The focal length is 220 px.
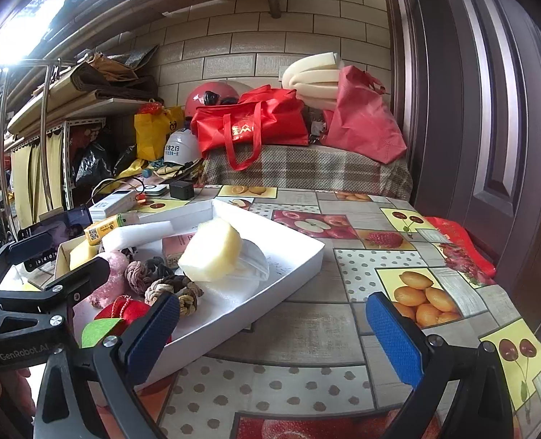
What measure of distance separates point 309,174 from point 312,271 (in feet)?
1.701

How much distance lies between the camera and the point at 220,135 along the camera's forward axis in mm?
699

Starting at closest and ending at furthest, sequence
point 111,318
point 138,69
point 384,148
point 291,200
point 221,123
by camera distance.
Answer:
point 111,318 < point 291,200 < point 384,148 < point 221,123 < point 138,69

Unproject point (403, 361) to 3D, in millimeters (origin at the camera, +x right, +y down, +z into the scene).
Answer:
(51, 54, 62)

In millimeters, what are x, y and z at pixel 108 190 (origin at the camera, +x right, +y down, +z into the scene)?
(-836, -159, 922)

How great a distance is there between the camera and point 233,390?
131mm

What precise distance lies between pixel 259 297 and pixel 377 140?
2.085ft

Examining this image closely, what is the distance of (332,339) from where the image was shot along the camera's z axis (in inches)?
7.21

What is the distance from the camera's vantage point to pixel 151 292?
18.8 cm

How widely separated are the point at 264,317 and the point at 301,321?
3.7 centimetres

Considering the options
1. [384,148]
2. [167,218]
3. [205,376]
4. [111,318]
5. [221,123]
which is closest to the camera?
[111,318]

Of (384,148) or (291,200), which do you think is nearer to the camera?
(291,200)

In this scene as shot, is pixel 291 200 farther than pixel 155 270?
Yes

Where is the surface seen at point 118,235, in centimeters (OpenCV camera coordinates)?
(-16.4, 1.5, 20.0)

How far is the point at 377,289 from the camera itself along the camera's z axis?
254mm

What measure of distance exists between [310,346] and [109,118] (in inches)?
54.77

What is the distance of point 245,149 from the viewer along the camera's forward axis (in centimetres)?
71.7

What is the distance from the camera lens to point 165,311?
9.0cm

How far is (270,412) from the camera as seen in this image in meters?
0.116

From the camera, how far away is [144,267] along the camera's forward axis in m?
0.217

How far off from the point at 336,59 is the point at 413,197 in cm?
57.3

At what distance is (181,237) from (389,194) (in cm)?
65.3

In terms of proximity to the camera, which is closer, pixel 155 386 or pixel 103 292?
pixel 155 386
